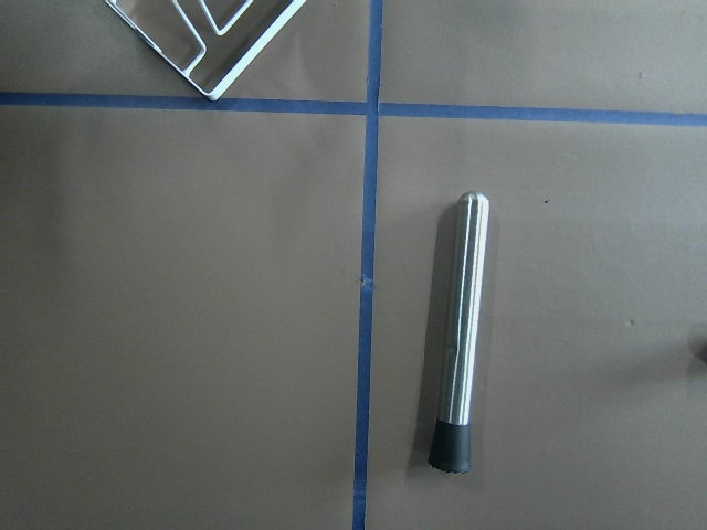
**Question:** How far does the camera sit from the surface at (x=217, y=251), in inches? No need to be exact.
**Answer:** 15 inches

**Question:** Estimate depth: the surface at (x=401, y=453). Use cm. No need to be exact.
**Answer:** 40 centimeters

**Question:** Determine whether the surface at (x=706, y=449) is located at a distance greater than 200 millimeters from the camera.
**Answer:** yep

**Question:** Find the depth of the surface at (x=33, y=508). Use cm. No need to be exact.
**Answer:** 39 centimeters

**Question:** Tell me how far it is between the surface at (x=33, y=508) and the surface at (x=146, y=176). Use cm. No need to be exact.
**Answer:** 27 centimeters

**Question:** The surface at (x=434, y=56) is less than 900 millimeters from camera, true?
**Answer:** yep

